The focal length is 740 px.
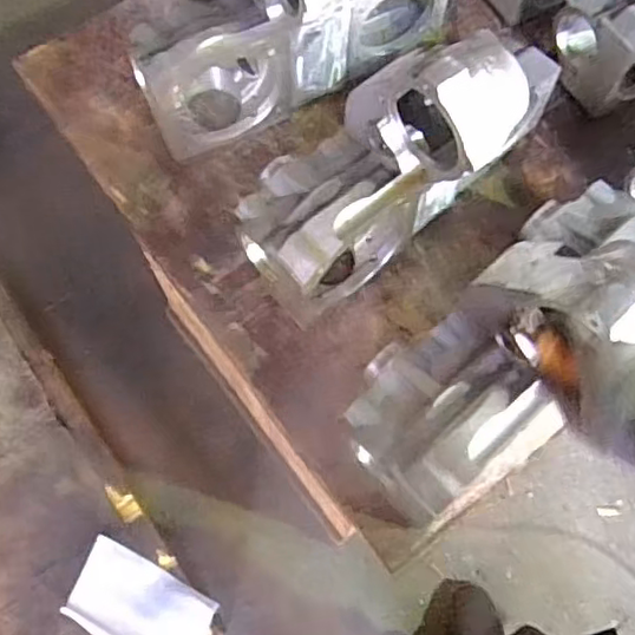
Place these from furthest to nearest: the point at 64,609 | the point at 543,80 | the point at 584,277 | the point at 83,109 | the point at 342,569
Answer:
1. the point at 342,569
2. the point at 64,609
3. the point at 83,109
4. the point at 543,80
5. the point at 584,277

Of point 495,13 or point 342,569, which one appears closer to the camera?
point 495,13

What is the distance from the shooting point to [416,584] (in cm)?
141.0

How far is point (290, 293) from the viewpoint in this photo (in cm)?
96.7

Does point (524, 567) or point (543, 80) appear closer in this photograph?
point (543, 80)

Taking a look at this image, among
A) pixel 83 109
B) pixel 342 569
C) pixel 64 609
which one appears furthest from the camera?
pixel 342 569

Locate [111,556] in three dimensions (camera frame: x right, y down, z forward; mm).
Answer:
(-348, 403, 1260)

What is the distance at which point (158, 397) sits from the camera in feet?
5.11

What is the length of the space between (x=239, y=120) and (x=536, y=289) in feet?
1.88

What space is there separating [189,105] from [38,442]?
67.7 centimetres

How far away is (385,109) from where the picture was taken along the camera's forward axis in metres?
0.85

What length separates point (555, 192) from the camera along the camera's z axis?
3.527 feet

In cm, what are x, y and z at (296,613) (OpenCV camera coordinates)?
(-3.8, 54.2, 137.7)

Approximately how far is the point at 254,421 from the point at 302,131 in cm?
60.9

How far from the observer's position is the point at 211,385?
1.52 m

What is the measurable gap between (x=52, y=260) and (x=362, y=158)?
2.944ft

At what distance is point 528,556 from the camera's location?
1428mm

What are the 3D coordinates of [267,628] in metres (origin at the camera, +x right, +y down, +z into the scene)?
(-0.093, 0.572, 1.383)

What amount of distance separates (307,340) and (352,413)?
19.2 centimetres

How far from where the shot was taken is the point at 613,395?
0.51 m

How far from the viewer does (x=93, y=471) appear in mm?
1343

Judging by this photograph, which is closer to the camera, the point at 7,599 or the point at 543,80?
the point at 543,80

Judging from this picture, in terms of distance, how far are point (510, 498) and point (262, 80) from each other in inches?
36.25
